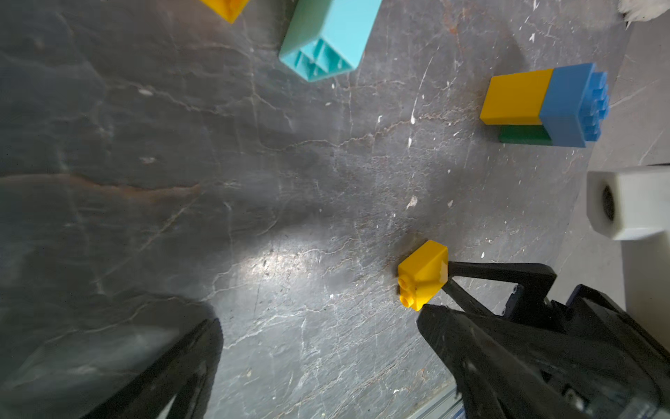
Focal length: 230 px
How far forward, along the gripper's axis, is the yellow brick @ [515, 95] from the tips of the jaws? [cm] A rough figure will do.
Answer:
12 centimetres
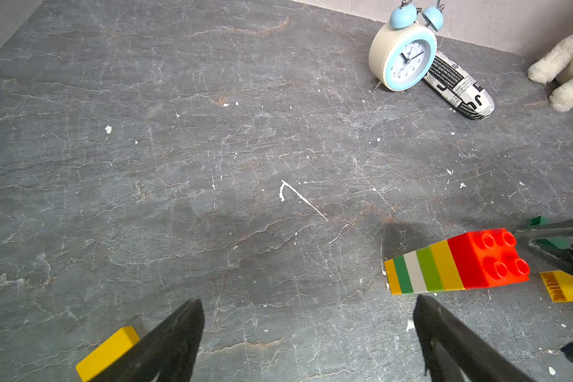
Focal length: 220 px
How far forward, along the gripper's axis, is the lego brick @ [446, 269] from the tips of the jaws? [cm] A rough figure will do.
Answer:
6 centimetres
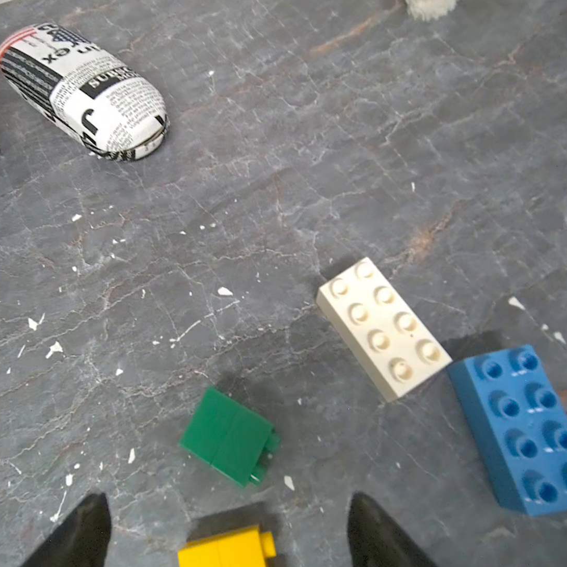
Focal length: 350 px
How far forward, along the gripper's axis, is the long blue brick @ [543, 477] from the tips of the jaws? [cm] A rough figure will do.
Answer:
4 centimetres
